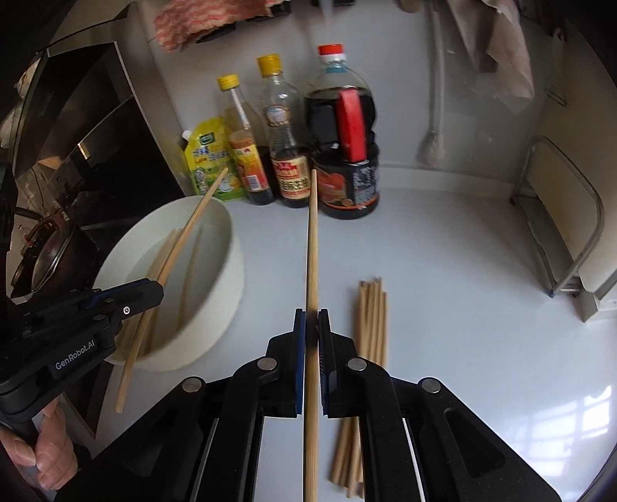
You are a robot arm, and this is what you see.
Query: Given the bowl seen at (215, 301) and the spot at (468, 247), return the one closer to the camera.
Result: The bowl seen at (215, 301).
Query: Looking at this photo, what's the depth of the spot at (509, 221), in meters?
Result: About 0.310 meters.
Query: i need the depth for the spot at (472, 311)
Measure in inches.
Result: About 9.4 inches.
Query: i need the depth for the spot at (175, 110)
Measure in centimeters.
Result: About 35.5 centimeters.
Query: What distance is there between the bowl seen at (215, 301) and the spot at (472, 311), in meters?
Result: About 0.300 meters.
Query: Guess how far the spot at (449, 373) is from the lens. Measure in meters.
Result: About 0.204 meters.
